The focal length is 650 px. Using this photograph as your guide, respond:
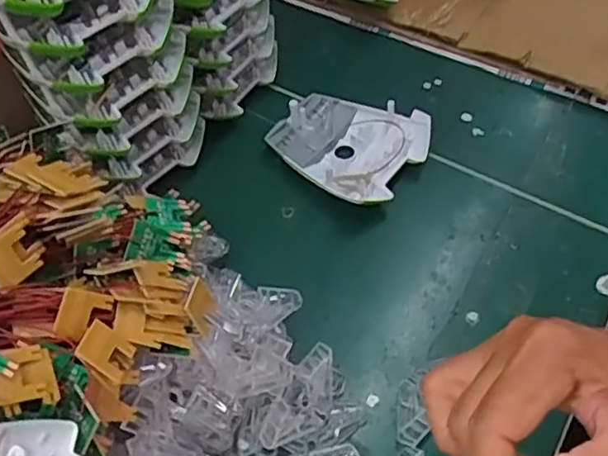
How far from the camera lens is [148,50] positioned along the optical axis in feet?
1.366

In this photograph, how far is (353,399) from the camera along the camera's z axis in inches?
15.52

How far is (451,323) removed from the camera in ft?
1.394

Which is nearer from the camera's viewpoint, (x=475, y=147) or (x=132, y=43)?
(x=132, y=43)

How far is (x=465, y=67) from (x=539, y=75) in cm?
6.3

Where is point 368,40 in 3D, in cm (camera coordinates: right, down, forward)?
(6.1, -17.5, 61.1)

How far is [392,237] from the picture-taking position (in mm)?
472

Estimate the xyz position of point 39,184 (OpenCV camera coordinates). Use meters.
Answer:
(-0.135, -0.022, 0.334)

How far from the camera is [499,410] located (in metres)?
0.257

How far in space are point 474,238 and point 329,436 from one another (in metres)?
0.180

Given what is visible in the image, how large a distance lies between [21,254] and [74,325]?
4.4cm

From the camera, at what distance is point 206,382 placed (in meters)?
0.353

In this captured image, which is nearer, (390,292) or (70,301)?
(70,301)

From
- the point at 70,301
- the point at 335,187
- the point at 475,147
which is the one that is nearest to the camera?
the point at 70,301

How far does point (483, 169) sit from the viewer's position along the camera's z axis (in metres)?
0.507

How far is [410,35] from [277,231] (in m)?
0.253

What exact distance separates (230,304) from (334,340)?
0.076m

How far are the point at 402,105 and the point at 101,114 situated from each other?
0.928ft

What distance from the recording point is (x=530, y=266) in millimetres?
455

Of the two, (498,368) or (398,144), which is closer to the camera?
(498,368)

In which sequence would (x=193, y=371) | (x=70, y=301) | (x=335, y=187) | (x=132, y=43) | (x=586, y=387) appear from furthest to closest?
1. (x=335, y=187)
2. (x=132, y=43)
3. (x=193, y=371)
4. (x=70, y=301)
5. (x=586, y=387)

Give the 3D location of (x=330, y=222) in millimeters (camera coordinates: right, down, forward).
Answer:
(19, -4, 475)

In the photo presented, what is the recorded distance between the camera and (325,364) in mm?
386
